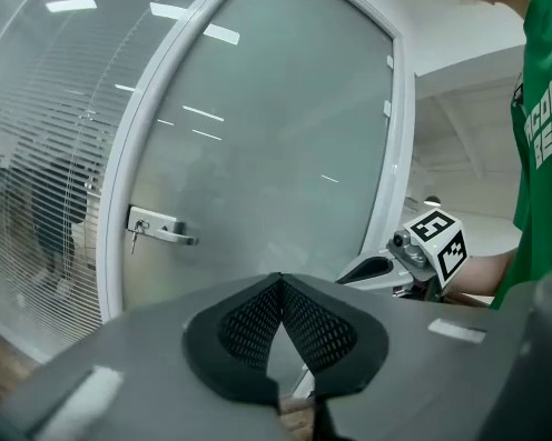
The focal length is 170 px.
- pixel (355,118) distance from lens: 55.1 centimetres.
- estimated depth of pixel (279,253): 57.6 centimetres.
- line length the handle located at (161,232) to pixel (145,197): 11.9 centimetres.
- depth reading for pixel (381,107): 58.1 centimetres.
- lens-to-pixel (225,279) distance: 53.5 centimetres.
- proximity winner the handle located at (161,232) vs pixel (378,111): The handle located at (161,232).
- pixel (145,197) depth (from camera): 40.4 centimetres.
